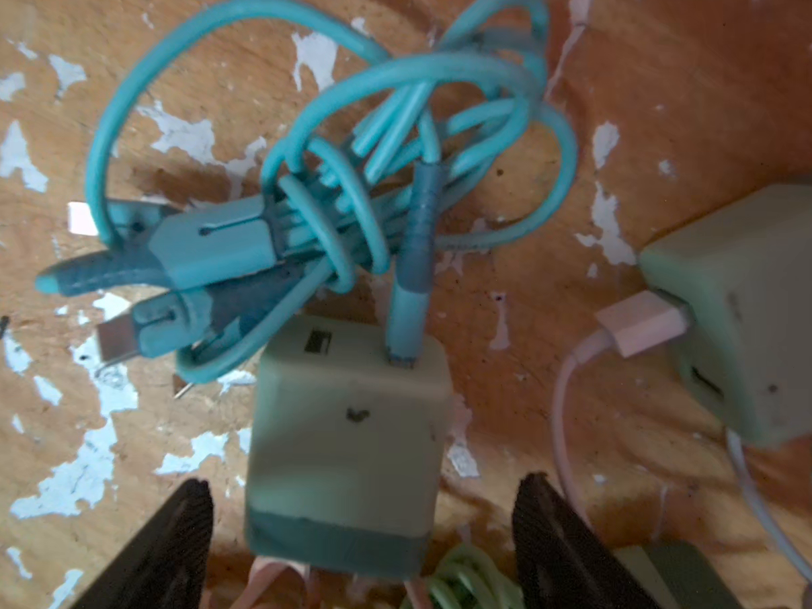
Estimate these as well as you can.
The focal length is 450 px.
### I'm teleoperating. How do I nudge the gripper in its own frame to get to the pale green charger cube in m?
Left 0.002 metres, up 0.013 metres and forward 0.003 metres.

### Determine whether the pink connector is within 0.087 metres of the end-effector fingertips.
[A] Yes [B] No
[A]

